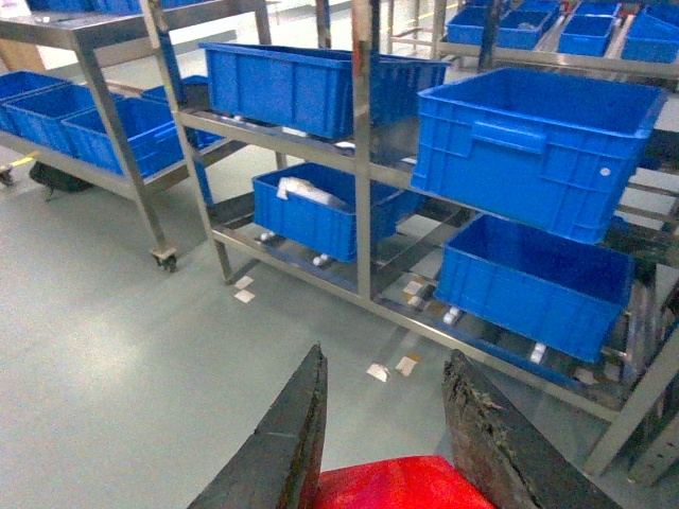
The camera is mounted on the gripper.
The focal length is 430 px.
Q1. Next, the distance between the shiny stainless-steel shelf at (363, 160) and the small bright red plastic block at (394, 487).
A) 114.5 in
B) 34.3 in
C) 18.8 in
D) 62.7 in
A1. B

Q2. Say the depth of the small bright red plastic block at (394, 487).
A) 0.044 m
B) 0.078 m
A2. B

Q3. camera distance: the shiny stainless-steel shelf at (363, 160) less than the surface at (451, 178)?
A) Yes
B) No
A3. B

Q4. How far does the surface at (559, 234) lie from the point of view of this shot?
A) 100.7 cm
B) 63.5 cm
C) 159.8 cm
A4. B

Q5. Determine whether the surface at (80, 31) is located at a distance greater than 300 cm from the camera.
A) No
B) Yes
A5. A

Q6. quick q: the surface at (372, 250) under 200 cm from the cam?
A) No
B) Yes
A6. B

